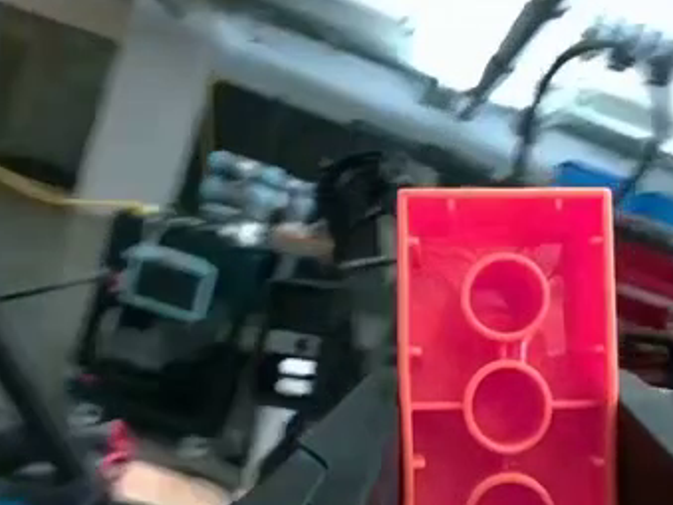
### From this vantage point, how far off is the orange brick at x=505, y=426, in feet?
0.3 ft

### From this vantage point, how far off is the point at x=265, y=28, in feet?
16.1 ft

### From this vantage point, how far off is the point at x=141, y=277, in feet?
8.4 ft

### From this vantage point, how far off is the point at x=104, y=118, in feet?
16.4 ft

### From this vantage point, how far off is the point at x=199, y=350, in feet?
8.9 ft

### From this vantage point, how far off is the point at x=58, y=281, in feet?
13.4 ft

